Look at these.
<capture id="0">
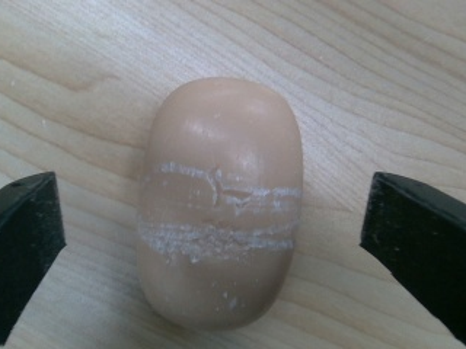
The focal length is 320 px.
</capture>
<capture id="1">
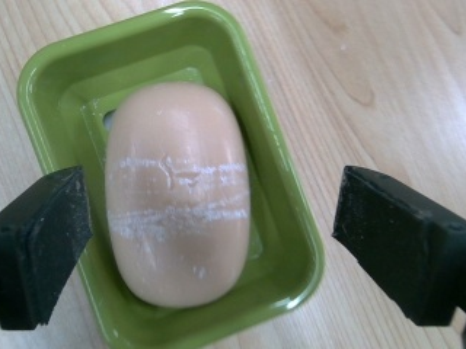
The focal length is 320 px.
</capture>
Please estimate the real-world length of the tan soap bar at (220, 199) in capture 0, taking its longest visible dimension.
0.088 m, roughly.
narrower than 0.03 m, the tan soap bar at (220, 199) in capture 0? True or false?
False
